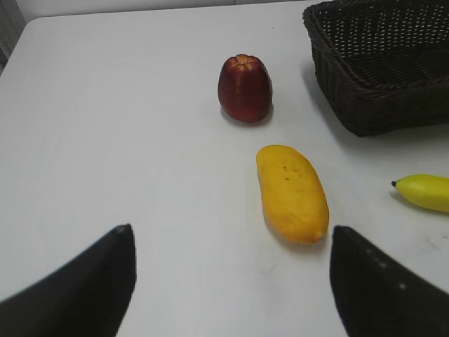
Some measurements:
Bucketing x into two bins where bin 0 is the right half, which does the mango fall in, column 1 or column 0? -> column 0
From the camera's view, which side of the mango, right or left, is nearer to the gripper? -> left
